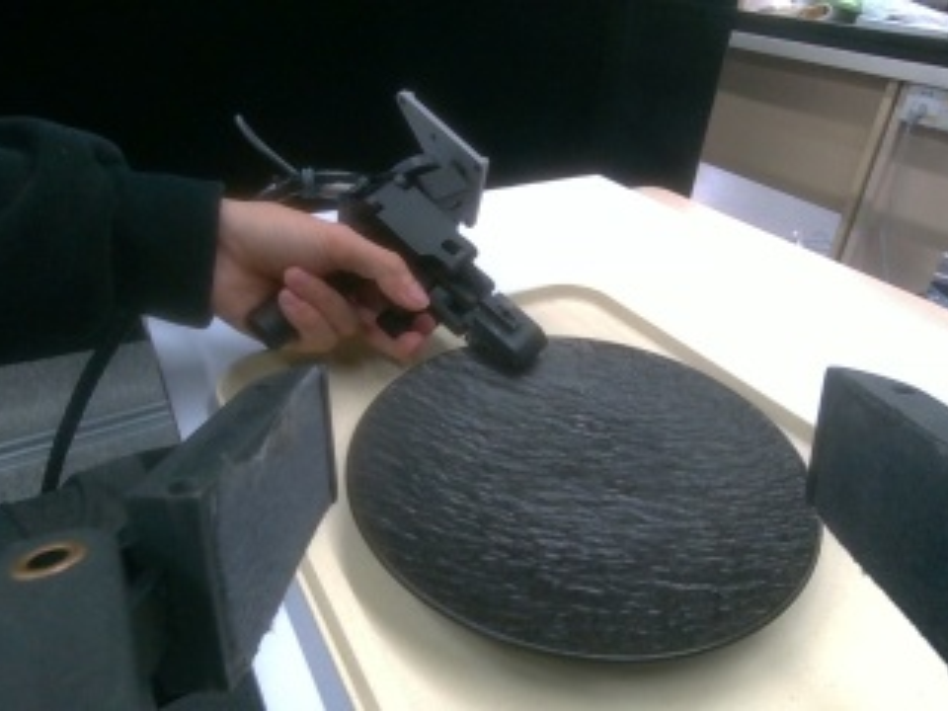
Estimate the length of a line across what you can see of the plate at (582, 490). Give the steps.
Actual size ~ 19.9 cm
Edges: (354, 447), (816, 550)
Size in pixels = sqrt((816 - 354)**2 + (550 - 447)**2) = 473 px
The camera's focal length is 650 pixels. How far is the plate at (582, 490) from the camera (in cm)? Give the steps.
Distance from the camera = focal length * actual size / size in pixels = 650 * 19.9 / 473 = 27.3 cm
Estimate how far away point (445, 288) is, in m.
0.371
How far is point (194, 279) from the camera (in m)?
0.343
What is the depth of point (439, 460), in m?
0.297
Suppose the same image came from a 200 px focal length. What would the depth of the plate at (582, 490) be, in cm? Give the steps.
Distance from the camera = focal length * actual size / size in pixels = 200 * 19.9 / 473 = 8.4 cm
